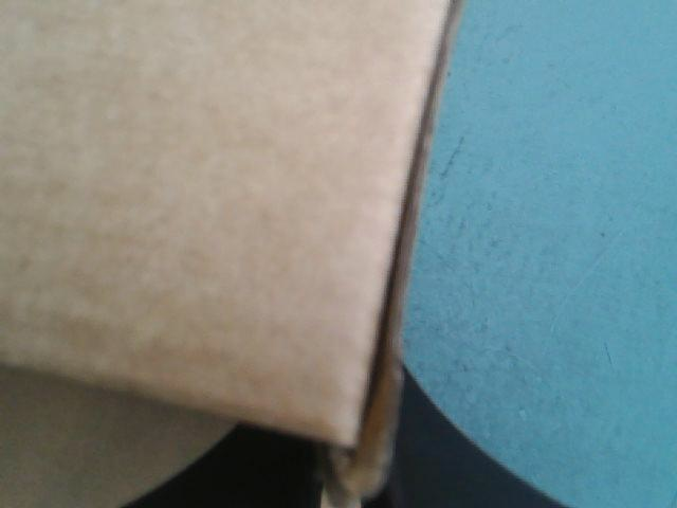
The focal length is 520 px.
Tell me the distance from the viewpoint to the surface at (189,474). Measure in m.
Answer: 0.065 m
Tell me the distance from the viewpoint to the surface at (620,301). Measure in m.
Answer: 0.239 m
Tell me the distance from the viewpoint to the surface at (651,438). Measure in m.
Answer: 0.220 m
